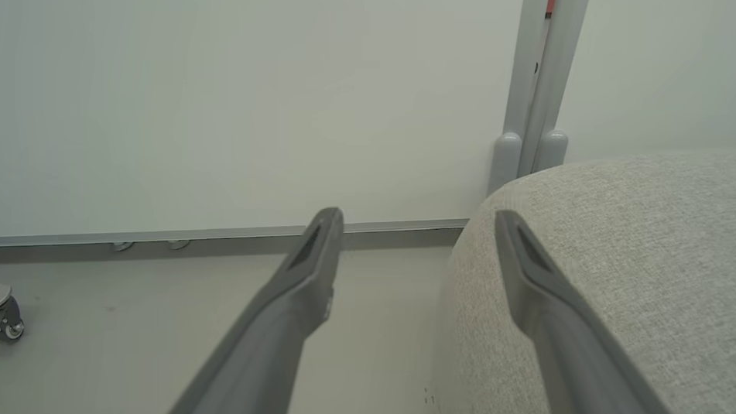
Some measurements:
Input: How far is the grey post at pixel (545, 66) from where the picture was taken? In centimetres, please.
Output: 47.6 centimetres
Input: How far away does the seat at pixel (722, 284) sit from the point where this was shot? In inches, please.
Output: 6.0 inches
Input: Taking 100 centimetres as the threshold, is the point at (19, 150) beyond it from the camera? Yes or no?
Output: no
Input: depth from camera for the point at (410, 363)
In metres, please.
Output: 0.516 metres
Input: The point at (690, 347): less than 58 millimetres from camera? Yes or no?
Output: no
